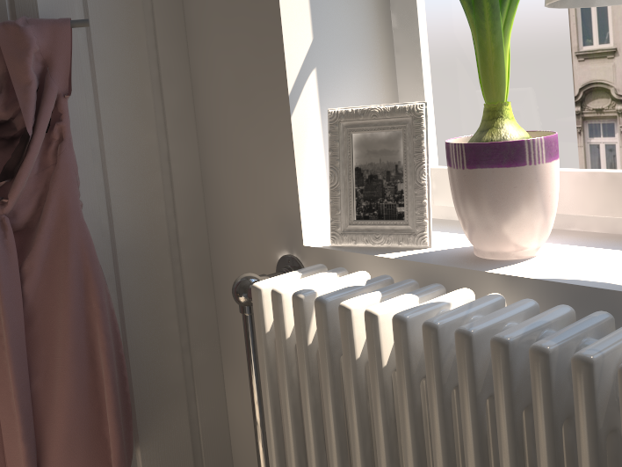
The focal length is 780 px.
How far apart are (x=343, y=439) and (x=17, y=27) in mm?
820

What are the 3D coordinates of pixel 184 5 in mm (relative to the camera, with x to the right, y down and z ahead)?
(-241, -434, 1443)

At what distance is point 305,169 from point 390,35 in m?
0.32

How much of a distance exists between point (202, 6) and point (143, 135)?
0.86 feet

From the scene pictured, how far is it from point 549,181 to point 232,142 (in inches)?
23.6

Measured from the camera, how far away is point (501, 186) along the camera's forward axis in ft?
3.40

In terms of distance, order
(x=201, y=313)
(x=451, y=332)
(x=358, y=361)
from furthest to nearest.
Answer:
1. (x=201, y=313)
2. (x=358, y=361)
3. (x=451, y=332)

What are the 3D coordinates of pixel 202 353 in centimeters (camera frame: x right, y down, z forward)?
(-21, 23, 155)

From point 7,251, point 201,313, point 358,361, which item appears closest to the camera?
point 358,361

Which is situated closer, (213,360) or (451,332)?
(451,332)

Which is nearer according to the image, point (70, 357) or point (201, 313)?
point (70, 357)

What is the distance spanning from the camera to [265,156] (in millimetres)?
1343

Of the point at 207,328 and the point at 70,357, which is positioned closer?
the point at 70,357

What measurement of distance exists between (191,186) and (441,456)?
76cm

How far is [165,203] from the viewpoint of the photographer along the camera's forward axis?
1.47 metres

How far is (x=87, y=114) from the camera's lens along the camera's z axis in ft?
4.41

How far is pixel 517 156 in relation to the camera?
1022mm

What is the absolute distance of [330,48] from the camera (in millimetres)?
1316

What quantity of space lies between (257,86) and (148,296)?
44 centimetres

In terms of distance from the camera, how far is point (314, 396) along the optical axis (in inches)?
43.6

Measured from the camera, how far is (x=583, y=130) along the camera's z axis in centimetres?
116

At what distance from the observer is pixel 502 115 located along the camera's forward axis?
3.50 ft

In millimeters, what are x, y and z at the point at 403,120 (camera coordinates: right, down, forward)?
(146, -177, 1208)
